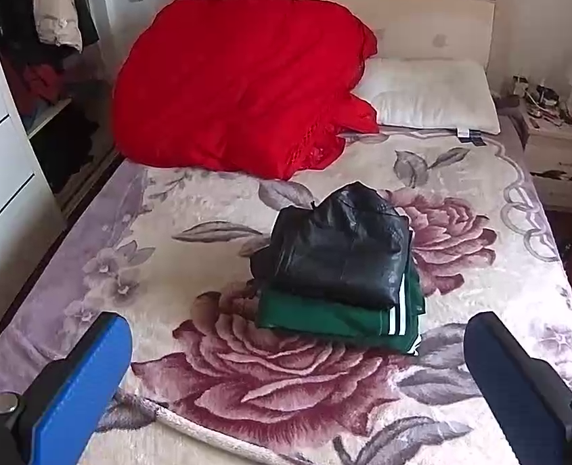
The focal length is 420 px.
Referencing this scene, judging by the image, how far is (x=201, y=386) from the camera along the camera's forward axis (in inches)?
25.43

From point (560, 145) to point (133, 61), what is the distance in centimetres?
143.1

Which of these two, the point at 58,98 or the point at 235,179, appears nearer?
the point at 235,179

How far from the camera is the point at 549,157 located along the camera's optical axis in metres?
1.209

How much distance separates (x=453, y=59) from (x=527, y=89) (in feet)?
1.037

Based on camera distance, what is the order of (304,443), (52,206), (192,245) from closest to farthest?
(304,443) < (192,245) < (52,206)

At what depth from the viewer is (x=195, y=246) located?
2.950ft

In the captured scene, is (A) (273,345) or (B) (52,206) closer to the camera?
(A) (273,345)

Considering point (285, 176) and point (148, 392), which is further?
point (285, 176)

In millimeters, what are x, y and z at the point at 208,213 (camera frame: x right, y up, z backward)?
(-182, 43, -970)

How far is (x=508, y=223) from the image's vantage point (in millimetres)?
856

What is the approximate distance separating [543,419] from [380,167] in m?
0.990

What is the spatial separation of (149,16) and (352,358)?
1.444 metres

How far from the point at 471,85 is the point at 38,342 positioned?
1373 millimetres

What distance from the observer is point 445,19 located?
1.154 metres

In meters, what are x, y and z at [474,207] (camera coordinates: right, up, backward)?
(0.440, 0.051, -0.900)

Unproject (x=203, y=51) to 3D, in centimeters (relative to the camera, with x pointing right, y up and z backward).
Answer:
(-23.8, 51.0, -108.1)

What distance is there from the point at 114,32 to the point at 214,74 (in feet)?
2.546

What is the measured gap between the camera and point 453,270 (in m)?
0.775

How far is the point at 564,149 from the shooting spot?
3.861 feet

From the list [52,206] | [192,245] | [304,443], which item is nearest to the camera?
[304,443]

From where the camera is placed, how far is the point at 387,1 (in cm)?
115.3

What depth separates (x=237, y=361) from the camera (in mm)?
681
